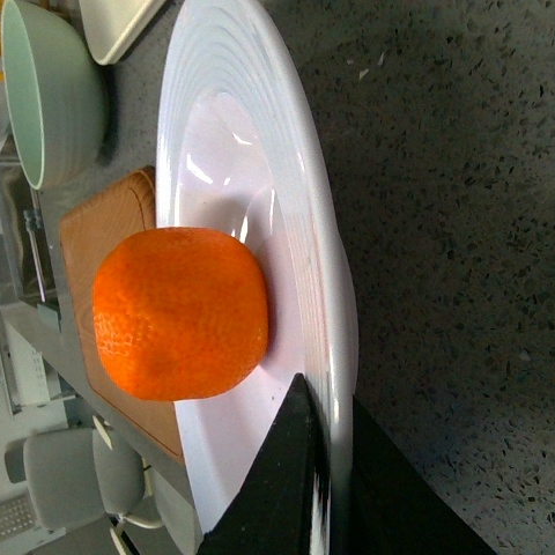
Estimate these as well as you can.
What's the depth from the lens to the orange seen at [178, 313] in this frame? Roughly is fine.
I'd say 15 centimetres.
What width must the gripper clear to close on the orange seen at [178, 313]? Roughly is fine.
I'd estimate 6 centimetres.
